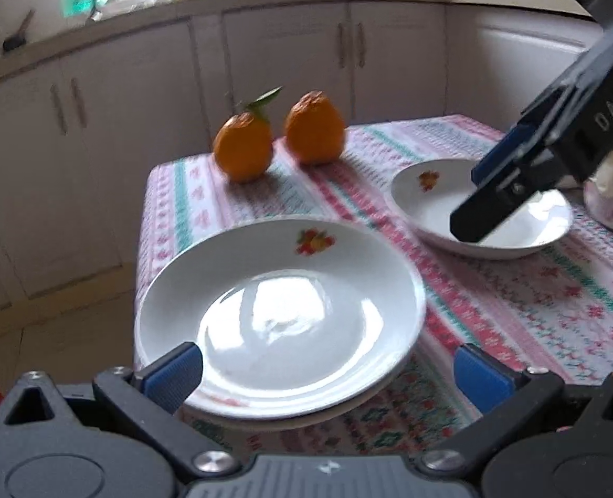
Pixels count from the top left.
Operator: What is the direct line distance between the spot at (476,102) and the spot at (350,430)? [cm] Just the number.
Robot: 123.4
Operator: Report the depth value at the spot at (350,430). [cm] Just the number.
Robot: 19.7
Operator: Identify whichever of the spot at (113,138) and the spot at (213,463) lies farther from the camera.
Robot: spot at (113,138)
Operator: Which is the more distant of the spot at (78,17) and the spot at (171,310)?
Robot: spot at (78,17)
